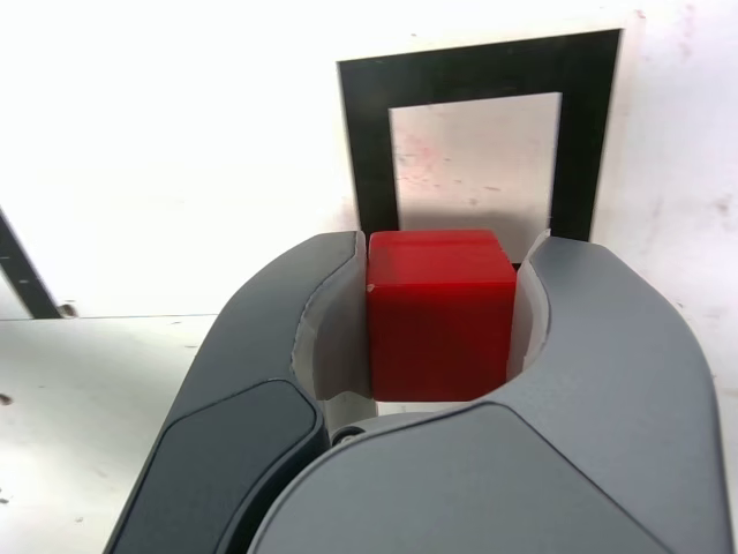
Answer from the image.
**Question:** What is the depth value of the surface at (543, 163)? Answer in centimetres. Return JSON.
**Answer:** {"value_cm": 17.5}

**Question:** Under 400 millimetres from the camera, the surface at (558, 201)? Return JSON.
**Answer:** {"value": true}

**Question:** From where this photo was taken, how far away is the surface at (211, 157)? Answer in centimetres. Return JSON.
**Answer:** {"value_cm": 18.8}

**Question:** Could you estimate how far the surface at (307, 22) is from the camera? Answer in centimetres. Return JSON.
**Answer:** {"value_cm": 15.8}

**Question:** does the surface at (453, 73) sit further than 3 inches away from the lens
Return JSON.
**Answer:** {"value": true}

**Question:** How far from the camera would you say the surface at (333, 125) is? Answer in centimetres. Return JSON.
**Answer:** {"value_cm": 17.6}

